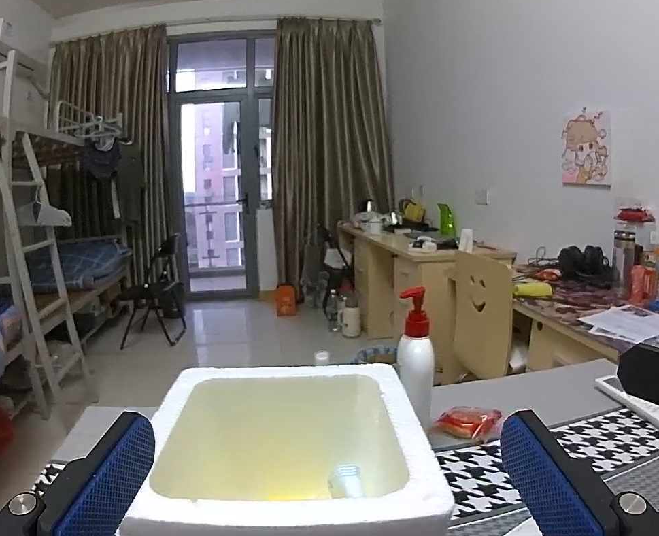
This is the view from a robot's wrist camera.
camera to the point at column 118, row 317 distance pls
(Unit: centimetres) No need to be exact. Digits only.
338
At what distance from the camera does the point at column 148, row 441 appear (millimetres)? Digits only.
100
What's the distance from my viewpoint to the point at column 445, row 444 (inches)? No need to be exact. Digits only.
19
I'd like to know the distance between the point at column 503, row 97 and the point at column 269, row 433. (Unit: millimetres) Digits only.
2220
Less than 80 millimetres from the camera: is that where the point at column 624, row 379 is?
no
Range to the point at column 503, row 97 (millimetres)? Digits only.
2002
